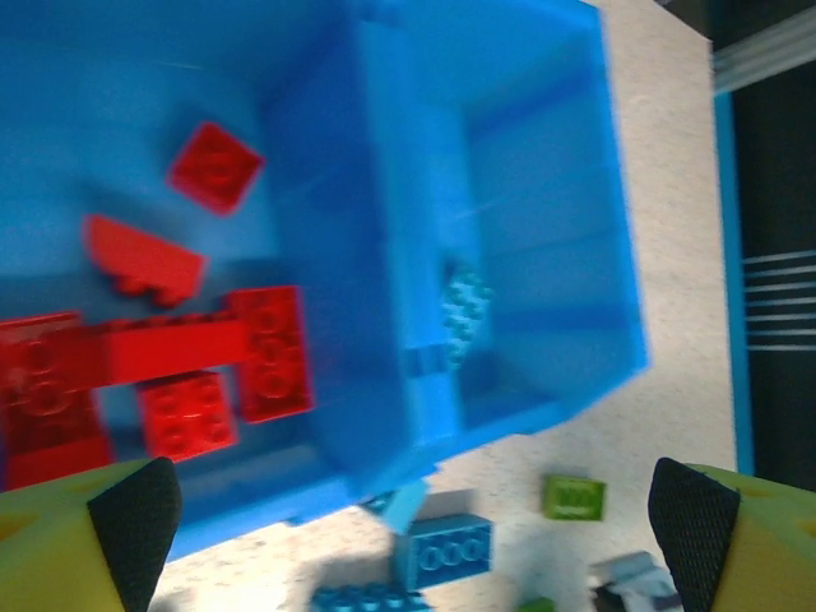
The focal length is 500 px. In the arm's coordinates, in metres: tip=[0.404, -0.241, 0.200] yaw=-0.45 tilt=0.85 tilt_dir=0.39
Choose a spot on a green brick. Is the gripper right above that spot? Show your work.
Green brick: at (570, 497)
Spot straight below the gripper: (210, 419)
Offset right in the image ≈ 0.282 m
Offset up in the image ≈ -0.079 m
Image right, in the arm's axes = (cos(yaw), sin(yaw)) = (cos(-0.45), sin(-0.45)) = (0.900, -0.435)
Image up, in the arm's axes = (-sin(yaw), cos(yaw)) = (0.435, 0.900)
Move = offset right · image right + offset up · image up = 0.282 · (0.900, -0.435) + (-0.079) · (0.435, 0.900) = (0.219, -0.194) m
New position = tip + move = (0.404, -0.241) + (0.219, -0.194) = (0.623, -0.435) m
Distance to move = √(0.219² + (-0.194)²) = 0.293 m
Lined up (within 0.02 m)? 0.293 ≥ 0.02, so no
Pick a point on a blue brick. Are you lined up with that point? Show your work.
Blue brick: at (440, 551)
Spot straight below the gripper: (210, 419)
Offset right in the image ≈ 0.142 m
Offset up in the image ≈ -0.088 m
Image right, in the arm's axes = (cos(yaw), sin(yaw)) = (cos(-0.45), sin(-0.45)) = (0.900, -0.435)
Image up, in the arm's axes = (-sin(yaw), cos(yaw)) = (0.435, 0.900)
Move = offset right · image right + offset up · image up = 0.142 · (0.900, -0.435) + (-0.088) · (0.435, 0.900) = (0.090, -0.141) m
New position = tip + move = (0.404, -0.241) + (0.090, -0.141) = (0.494, -0.382) m
Distance to move = √(0.090² + (-0.141)²) = 0.167 m
Lined up (within 0.02 m)? 0.167 ≥ 0.02, so no
